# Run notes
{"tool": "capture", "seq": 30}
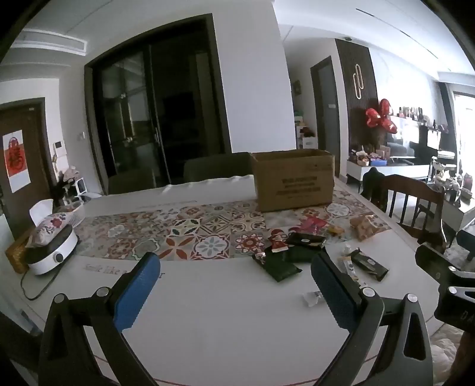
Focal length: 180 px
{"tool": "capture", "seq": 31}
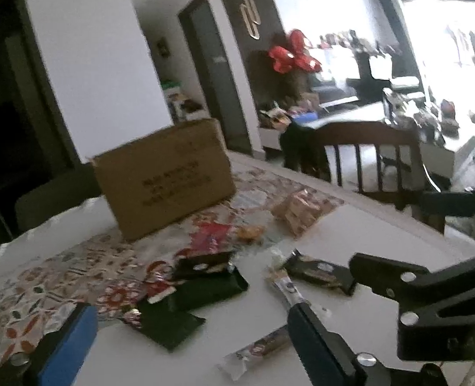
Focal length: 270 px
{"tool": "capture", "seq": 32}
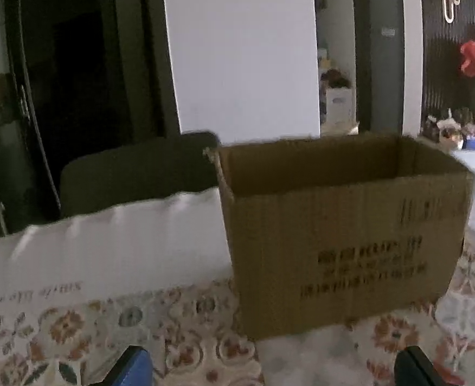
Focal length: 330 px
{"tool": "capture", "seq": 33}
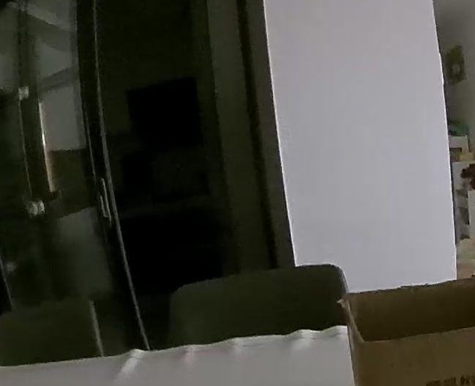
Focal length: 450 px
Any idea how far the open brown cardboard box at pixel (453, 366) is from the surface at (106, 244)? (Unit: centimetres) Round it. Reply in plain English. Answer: The 3D distance between the open brown cardboard box at pixel (453, 366) and the surface at (106, 244) comes to 162 centimeters.
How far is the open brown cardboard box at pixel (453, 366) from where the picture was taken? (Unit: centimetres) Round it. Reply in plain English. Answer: Measured from the camera, the open brown cardboard box at pixel (453, 366) is 39 centimeters away.
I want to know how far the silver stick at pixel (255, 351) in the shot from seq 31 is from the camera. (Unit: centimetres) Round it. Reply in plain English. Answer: The silver stick at pixel (255, 351) in the shot from seq 31 is at a depth of 20 centimeters.
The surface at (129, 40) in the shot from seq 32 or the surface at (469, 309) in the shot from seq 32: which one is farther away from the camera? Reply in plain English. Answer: Between the surface at (129, 40) in the shot from seq 32 and the surface at (469, 309) in the shot from seq 32, the one lying at greater depth is the surface at (129, 40) in the shot from seq 32.
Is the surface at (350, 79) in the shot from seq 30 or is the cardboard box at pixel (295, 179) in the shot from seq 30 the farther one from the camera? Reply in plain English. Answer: Seen from the camera, of the surface at (350, 79) in the shot from seq 30 and the cardboard box at pixel (295, 179) in the shot from seq 30 the further one is the surface at (350, 79) in the shot from seq 30.
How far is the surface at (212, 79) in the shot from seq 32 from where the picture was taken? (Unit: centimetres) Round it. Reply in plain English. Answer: The depth of the surface at (212, 79) in the shot from seq 32 is 131 centimeters.
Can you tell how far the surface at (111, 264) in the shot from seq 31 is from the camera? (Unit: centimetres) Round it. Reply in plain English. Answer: The surface at (111, 264) in the shot from seq 31 lies at roughly 39 centimeters from the camera.
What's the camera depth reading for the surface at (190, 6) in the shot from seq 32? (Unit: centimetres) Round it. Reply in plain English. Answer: The distance between the lens and the surface at (190, 6) in the shot from seq 32 is 118 centimeters.
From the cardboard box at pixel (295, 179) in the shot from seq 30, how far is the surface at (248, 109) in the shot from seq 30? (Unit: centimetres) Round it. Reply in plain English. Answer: The straight-line distance between the cardboard box at pixel (295, 179) in the shot from seq 30 and the surface at (248, 109) in the shot from seq 30 is 121 centimeters.
